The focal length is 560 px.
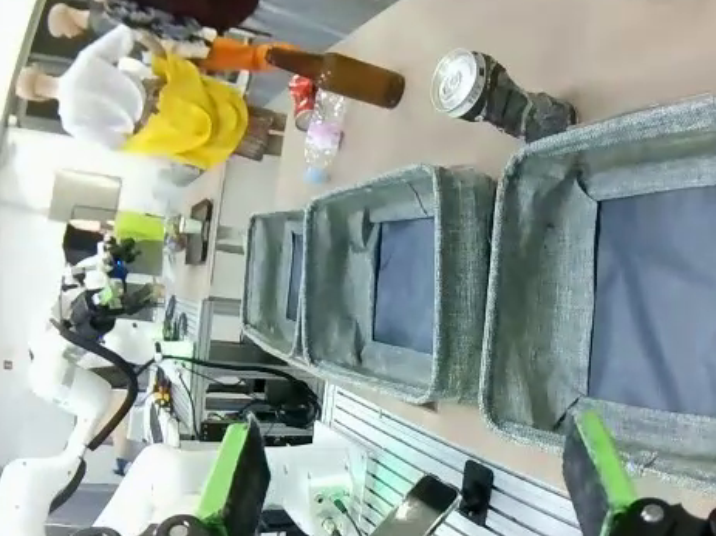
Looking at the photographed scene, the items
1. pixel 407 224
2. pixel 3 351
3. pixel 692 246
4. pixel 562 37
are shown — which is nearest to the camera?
pixel 692 246

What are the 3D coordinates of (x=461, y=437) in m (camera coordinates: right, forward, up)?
(0.106, 0.560, -0.177)

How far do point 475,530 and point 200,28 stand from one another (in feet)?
6.199

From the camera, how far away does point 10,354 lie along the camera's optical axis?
4.941 m

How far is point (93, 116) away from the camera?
2140 millimetres

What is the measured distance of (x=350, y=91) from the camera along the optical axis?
738 millimetres

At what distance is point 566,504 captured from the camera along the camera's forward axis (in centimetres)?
58.3

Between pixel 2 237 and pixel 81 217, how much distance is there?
0.873 m

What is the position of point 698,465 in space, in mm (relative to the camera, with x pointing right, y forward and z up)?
(195, 270, -114)

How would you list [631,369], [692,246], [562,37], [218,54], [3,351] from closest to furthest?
[692,246]
[631,369]
[562,37]
[218,54]
[3,351]

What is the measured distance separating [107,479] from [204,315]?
12.596ft

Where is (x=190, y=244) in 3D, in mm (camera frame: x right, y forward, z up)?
(-775, 2538, 110)

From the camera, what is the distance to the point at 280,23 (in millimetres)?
2082

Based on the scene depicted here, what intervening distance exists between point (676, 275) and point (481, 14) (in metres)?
0.404

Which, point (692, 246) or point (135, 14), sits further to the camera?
point (135, 14)

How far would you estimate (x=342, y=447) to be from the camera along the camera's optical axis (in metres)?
1.035

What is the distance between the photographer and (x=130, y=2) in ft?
5.594

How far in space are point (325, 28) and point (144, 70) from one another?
2.738 ft

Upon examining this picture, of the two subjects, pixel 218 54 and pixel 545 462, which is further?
pixel 218 54

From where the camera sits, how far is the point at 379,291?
731mm

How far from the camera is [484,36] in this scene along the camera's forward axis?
598mm

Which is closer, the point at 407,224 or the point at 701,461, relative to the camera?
the point at 701,461

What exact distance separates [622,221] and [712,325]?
11.2cm
